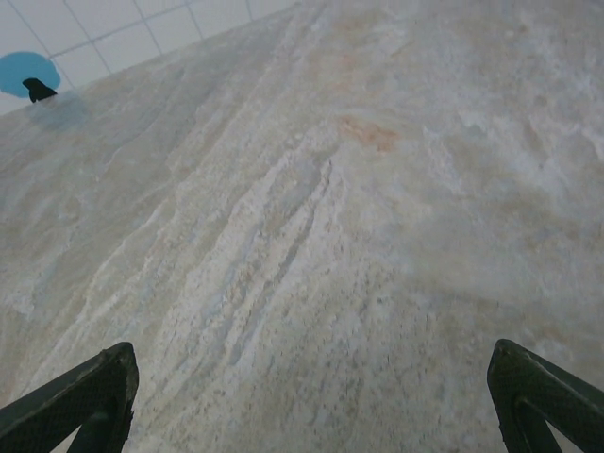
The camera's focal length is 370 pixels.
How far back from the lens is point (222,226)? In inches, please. 8.7
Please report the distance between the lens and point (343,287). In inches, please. 6.7
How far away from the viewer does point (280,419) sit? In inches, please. 5.5
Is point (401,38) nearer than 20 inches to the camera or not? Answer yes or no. Yes.
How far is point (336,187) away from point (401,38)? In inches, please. 7.1
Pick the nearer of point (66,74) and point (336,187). point (336,187)
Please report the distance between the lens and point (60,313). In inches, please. 8.4
